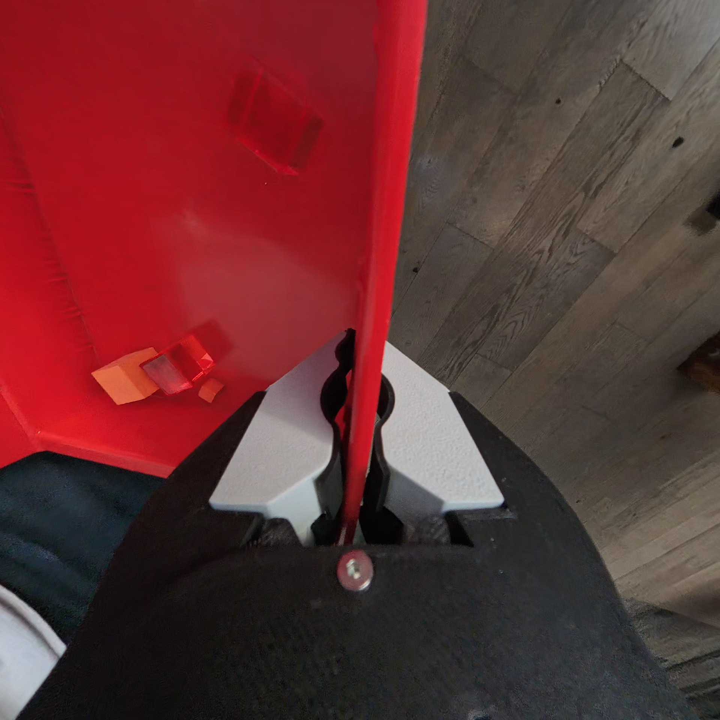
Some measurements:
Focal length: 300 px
What's the depth to the spot at 246,360?
[1] 7.7 inches [2] 2.5 inches [3] 4.4 inches [4] 1.5 inches
Answer: [1]
What's the depth to the spot at 48,82?
[1] 5.3 inches [2] 3.6 inches
Answer: [1]
What's the depth to the spot at 535,43?
[1] 102.3 inches [2] 26.5 inches [3] 41.6 inches [4] 65.2 inches
Answer: [2]
What's the depth to the spot at 663,147?
[1] 30.0 inches [2] 73.5 inches [3] 47.0 inches [4] 115.0 inches
Answer: [1]
What's the depth to the spot at 147,215?
[1] 6.2 inches [2] 9.5 inches
Answer: [1]
What's the depth to the spot at 374,283?
[1] 2.5 inches [2] 9.2 inches [3] 4.8 inches [4] 1.3 inches
Answer: [1]
please estimate depth for the spot at 235,444
[1] 10.3 inches [2] 3.1 inches [3] 18.9 inches [4] 5.6 inches
Answer: [2]
